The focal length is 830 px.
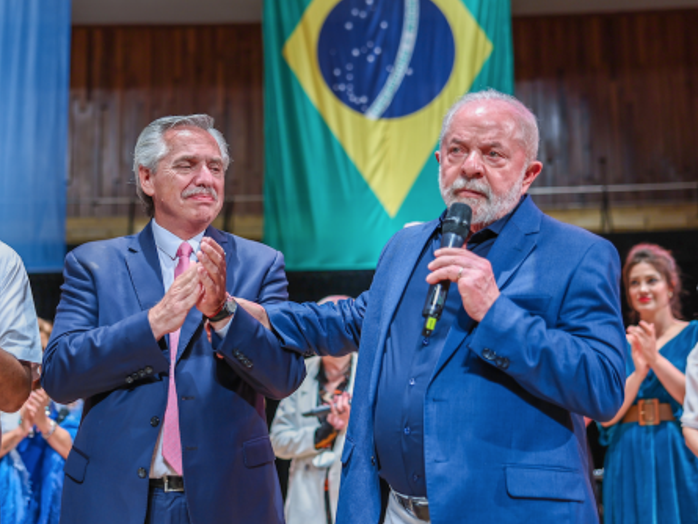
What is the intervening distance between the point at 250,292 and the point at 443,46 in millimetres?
3701

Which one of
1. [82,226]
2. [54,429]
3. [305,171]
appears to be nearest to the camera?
[54,429]

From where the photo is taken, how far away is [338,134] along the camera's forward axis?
5389 mm

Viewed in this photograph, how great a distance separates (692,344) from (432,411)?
3116mm

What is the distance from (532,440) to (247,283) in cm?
85

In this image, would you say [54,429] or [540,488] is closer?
[540,488]

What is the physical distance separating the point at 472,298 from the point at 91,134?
8.38m

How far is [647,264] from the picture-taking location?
181 inches

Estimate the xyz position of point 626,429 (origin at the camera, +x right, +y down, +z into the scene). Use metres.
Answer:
(1.46, 0.88, 4.49)

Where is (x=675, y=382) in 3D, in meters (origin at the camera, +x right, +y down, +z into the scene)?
(1.58, 0.58, 4.14)

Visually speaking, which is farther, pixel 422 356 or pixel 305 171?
pixel 305 171

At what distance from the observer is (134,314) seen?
1980mm

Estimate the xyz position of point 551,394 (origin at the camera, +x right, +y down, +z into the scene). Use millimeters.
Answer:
(397, 261, 1666)

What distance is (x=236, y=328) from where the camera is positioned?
6.24 ft

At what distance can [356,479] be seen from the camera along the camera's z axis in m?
1.82

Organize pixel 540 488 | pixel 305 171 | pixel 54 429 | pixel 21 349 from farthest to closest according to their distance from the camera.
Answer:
1. pixel 305 171
2. pixel 54 429
3. pixel 21 349
4. pixel 540 488

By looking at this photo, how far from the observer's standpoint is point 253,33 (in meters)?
9.48

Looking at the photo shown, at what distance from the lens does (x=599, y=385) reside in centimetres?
168

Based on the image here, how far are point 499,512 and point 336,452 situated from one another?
271 centimetres

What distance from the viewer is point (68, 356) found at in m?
1.92

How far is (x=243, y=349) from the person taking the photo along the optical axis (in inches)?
75.4

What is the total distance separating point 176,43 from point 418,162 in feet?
16.8

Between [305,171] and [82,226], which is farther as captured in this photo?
[82,226]
